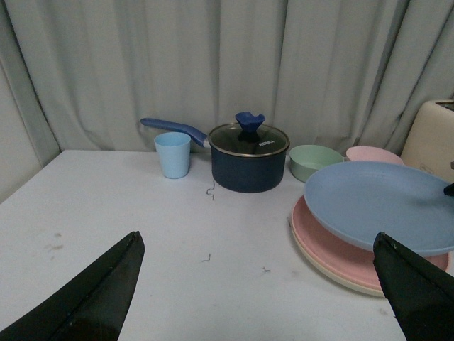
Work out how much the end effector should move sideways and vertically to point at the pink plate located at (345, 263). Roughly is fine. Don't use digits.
right by one hundred fifty-nine millimetres / down by two hundred thirty-eight millimetres
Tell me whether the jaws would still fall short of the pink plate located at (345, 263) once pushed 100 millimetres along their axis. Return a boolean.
true
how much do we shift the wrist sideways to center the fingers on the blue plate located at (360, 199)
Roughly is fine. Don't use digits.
right by two hundred seven millimetres
